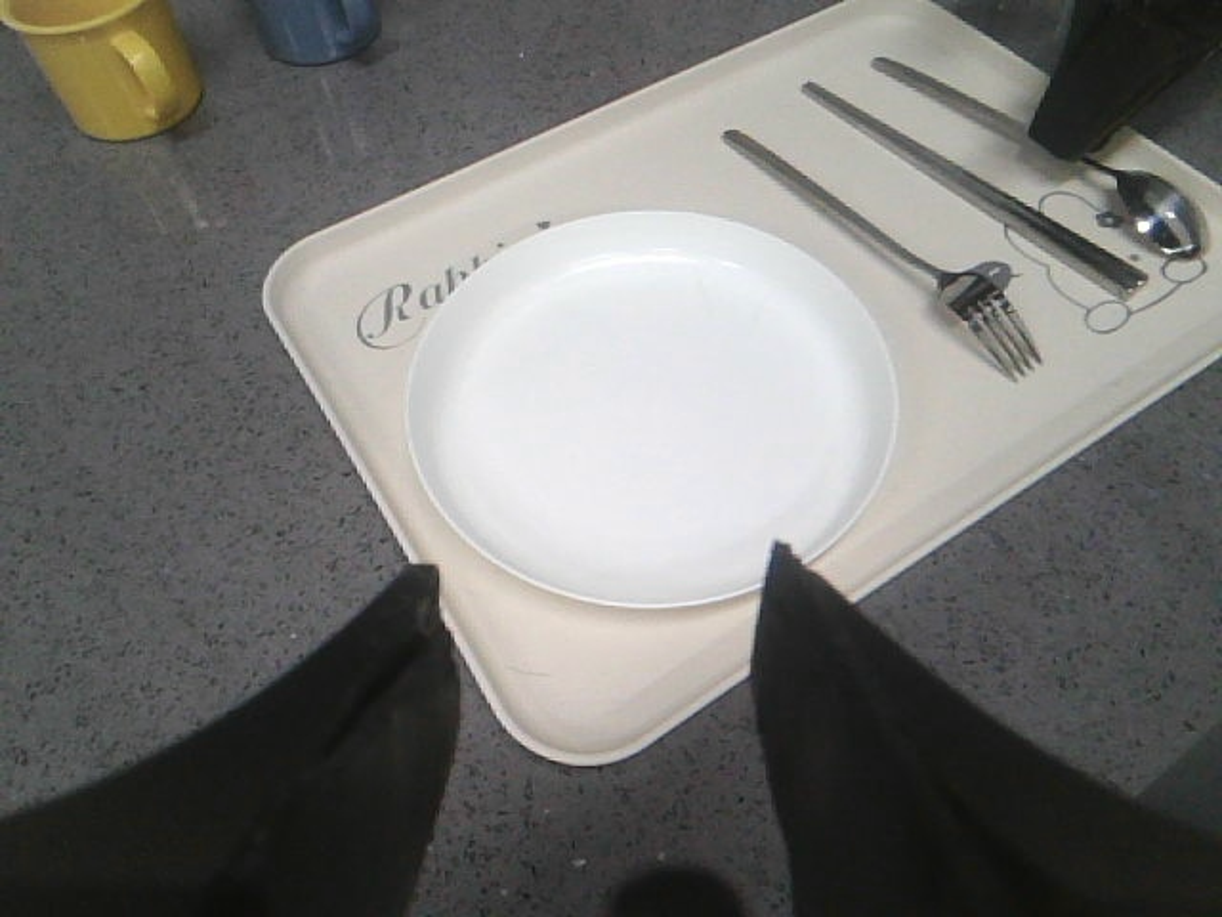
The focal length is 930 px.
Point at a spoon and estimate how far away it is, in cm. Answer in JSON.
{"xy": [1159, 211], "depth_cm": 41.0}
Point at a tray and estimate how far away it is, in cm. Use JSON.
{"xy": [583, 679], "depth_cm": 30.7}
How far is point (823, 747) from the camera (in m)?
0.097
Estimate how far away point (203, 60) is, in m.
0.524
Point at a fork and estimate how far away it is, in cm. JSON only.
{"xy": [974, 295], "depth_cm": 37.7}
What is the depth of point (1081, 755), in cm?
28.7
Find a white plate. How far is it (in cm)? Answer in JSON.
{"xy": [652, 396], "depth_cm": 37.0}
